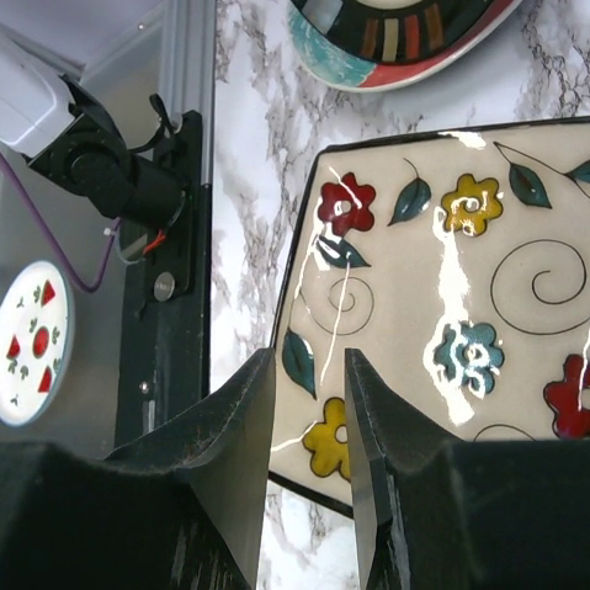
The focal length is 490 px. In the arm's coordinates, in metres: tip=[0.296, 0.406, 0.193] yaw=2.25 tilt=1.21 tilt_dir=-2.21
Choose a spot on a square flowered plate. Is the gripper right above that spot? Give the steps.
Square flowered plate: at (515, 270)
Going straight down, the gripper lands at: (448, 385)
Gap right in the picture ~ 0.038 m
Gap up in the picture ~ 0.054 m
Picture right, in the arm's axes = (cos(yaw), sin(yaw)) = (cos(2.25), sin(2.25)) = (-0.628, 0.778)
Picture up, in the arm's axes = (-sin(yaw), cos(yaw)) = (-0.778, -0.628)
Move = gap right * picture right + gap up * picture up = 0.038 * (-0.628, 0.778) + 0.054 * (-0.778, -0.628) = (-0.066, -0.004) m
Goal = tip + move = (0.296, 0.406) + (-0.066, -0.004) = (0.230, 0.402) m
Length of the move = sqrt((-0.066)**2 + (-0.004)**2) = 0.066 m
Lined up (within 0.02 m)? 0.066 >= 0.02, so no
